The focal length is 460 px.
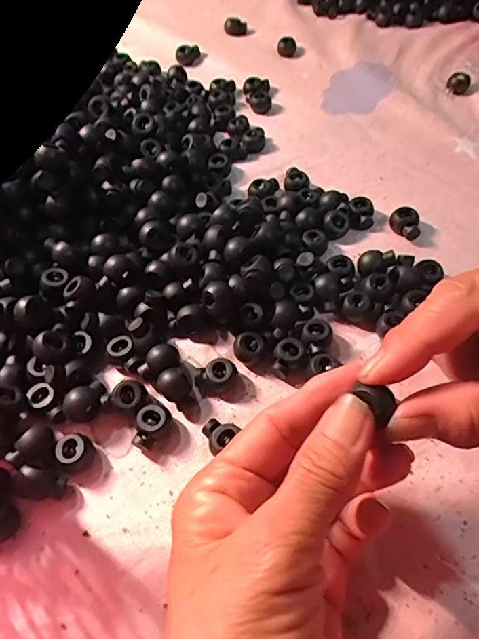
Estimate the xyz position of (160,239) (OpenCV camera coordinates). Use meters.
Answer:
(-0.048, -0.049, 0.281)

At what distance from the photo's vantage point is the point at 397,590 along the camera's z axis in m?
0.194

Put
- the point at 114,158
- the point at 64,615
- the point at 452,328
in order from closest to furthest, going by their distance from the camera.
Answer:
the point at 452,328 → the point at 64,615 → the point at 114,158

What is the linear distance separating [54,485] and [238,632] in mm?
122

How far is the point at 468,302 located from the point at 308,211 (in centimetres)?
15.9

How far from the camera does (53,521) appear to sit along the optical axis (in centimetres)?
21.4

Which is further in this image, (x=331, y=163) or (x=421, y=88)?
(x=421, y=88)

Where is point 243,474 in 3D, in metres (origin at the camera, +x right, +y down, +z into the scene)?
(0.002, 0.059, 0.176)

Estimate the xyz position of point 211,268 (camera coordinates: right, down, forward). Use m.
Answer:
(-0.016, -0.029, 0.263)

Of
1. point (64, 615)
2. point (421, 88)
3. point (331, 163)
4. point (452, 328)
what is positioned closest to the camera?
point (452, 328)

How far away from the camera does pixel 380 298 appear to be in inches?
10.50

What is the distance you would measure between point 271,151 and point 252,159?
0.017m

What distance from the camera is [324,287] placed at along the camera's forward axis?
0.860ft

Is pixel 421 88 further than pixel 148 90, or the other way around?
pixel 421 88

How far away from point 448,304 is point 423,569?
11.8 cm

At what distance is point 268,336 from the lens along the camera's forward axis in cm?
25.4

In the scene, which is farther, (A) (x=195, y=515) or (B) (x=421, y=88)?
(B) (x=421, y=88)

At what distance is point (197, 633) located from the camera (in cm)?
13.0

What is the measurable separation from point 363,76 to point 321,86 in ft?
0.124

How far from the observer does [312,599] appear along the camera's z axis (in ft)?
0.444

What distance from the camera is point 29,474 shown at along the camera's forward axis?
21.1 cm

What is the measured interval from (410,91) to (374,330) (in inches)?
9.51

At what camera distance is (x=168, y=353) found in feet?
0.802
